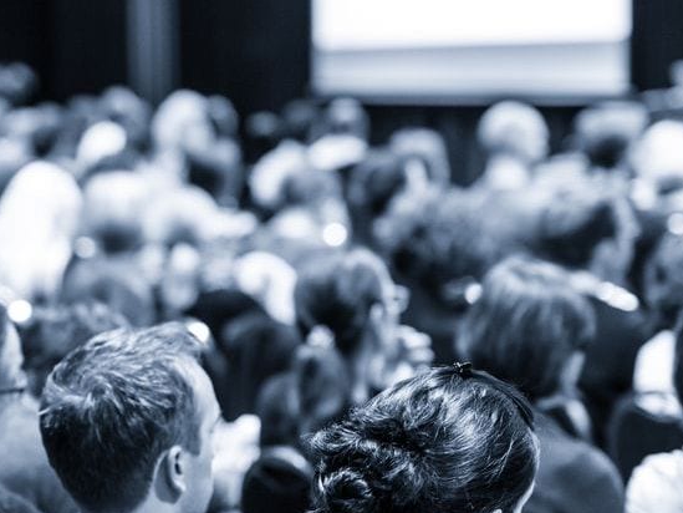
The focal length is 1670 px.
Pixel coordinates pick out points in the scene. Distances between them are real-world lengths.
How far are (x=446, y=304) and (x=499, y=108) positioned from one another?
14.3 ft

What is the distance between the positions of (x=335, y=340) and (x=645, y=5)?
8402 mm

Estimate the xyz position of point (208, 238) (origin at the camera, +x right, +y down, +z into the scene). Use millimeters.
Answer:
(-534, -73, 6690)

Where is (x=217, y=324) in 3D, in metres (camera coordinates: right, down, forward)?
(-0.37, 0.20, 4.98)

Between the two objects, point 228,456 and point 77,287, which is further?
point 77,287

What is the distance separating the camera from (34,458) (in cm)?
288

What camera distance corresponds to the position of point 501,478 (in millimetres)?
1783

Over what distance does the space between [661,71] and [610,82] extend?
0.36 meters

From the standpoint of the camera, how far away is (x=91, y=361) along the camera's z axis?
2.16 meters

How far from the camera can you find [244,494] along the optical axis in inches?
124

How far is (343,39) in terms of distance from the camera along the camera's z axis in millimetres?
14136

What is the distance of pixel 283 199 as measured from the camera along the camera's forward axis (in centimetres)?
703

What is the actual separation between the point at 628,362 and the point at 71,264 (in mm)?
2025

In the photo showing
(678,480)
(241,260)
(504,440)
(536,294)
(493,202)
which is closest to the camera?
(504,440)

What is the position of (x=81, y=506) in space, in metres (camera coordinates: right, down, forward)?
(-0.33, 0.32, 2.10)

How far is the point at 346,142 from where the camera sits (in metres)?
9.76

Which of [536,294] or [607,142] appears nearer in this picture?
[536,294]

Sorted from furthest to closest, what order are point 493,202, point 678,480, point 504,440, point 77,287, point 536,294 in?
point 493,202
point 77,287
point 536,294
point 678,480
point 504,440

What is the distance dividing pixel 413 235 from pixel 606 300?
29.9 inches

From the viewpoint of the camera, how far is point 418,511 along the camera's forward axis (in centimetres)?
174

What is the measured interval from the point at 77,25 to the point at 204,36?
1535 millimetres

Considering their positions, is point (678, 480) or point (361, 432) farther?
point (678, 480)

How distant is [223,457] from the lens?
149 inches
